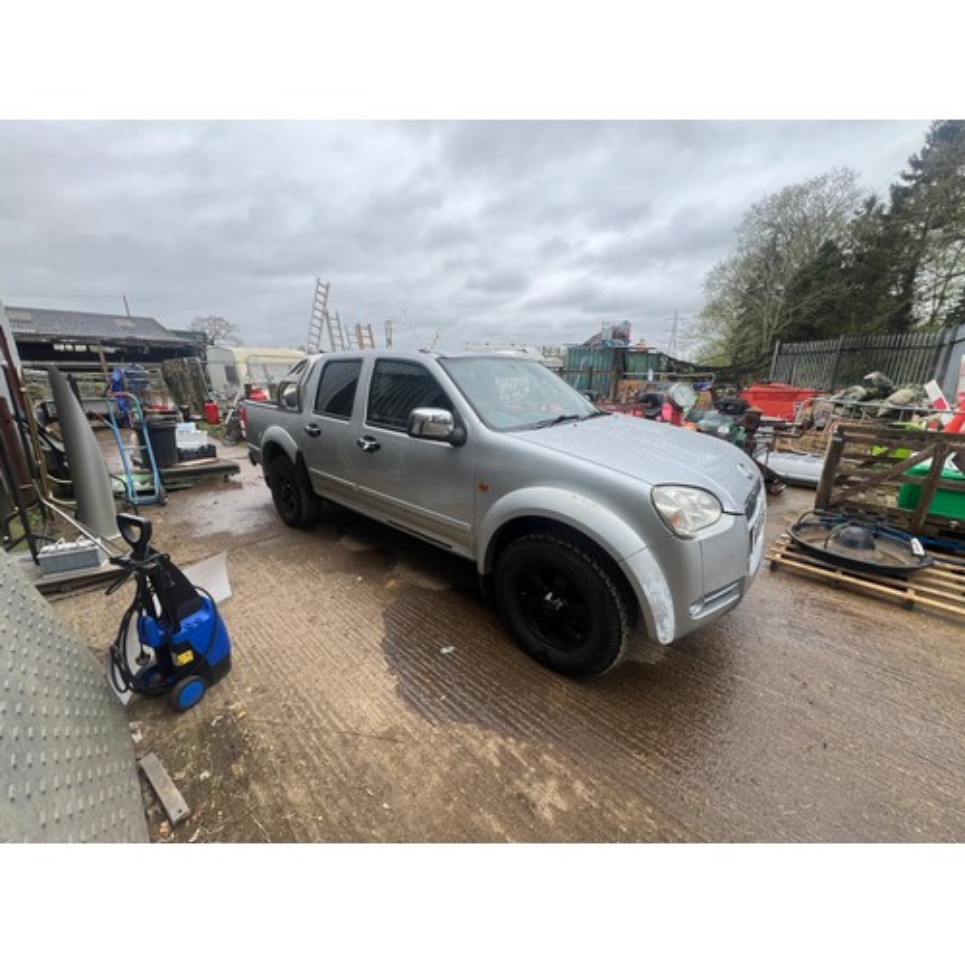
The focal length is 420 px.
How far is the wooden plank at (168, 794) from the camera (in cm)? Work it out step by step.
Opposite edges: (145, 755), (183, 822)
Real size ≈ 30.2 cm
Apparent size = √((183 − 145)² + (822 − 755)²) = 77 px
Distance from the camera = focal length × real size / apparent size = 420 × 30.2 / 77 = 164.7 cm
